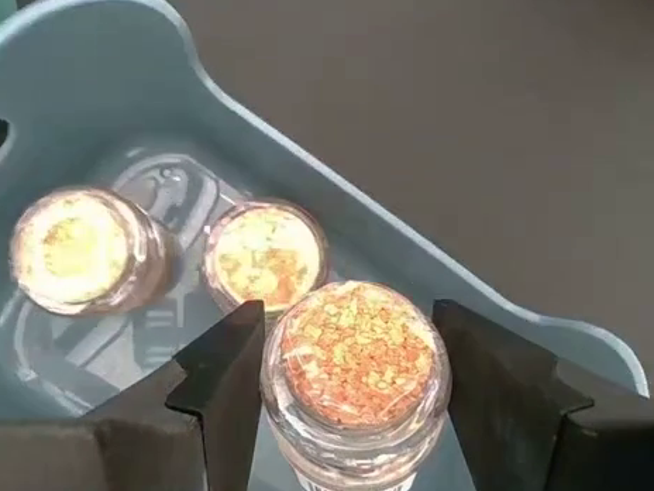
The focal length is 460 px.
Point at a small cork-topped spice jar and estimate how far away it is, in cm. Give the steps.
Position in the image: (354, 378)
Edges: (261, 388), (448, 388)
Size in the image = 448 - 261 = 187 px
True size: about 3.6 cm
Depth = focal length * true size / size in the image = 460 * 3.6 / 187 = 8.9 cm
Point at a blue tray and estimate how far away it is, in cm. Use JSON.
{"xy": [82, 100], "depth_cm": 13.8}
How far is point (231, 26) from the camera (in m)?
0.193
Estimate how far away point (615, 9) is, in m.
0.222
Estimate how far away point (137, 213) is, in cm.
13.5
